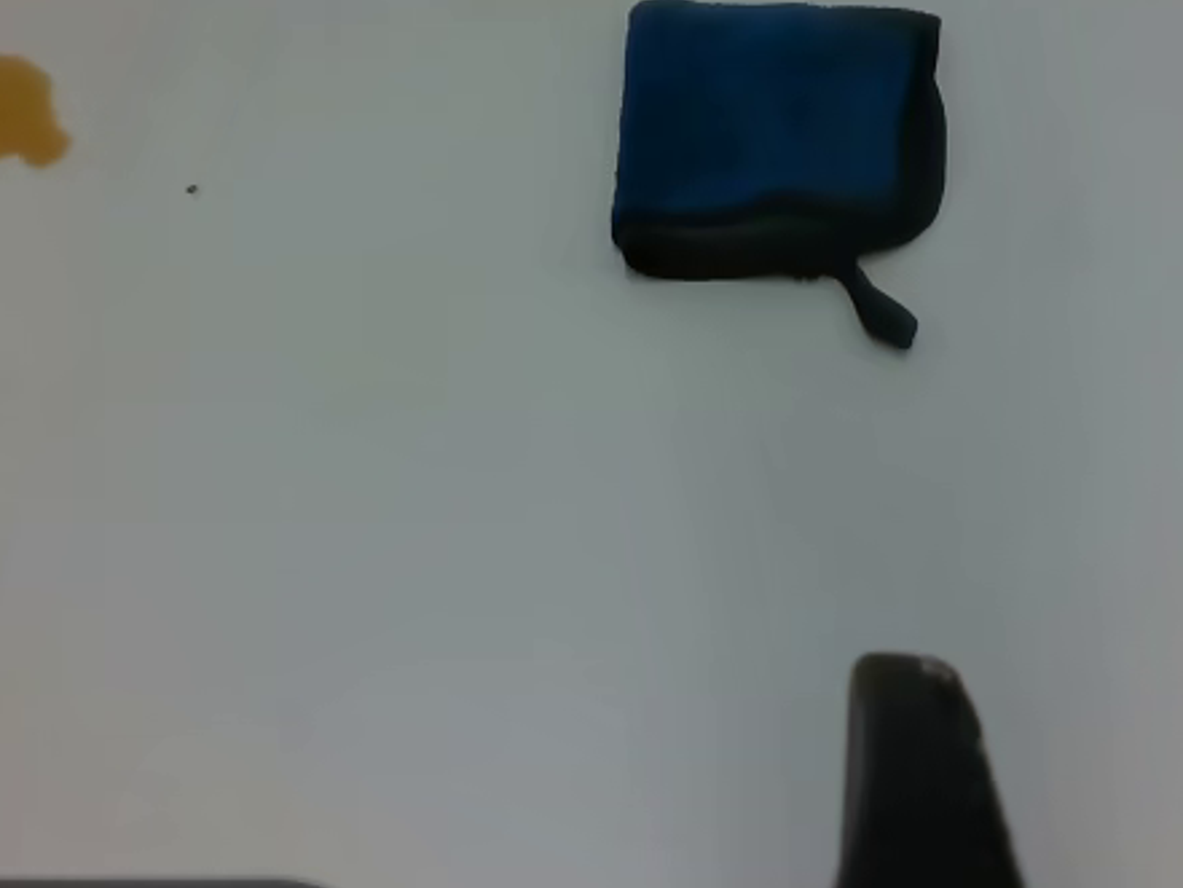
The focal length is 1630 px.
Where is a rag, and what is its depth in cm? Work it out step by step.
Position in the image: (779, 135)
Opposite edges: (618, 157), (942, 183)
Size in pixels = √((942 - 618)² + (183 - 157)²) = 325 px
Physical size ≈ 11.2 cm
Distance = focal length × physical size / size in pixels = 1630 × 11.2 / 325 = 56.2 cm
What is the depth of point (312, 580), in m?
0.51
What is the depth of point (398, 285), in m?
0.57
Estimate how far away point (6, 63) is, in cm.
62.7
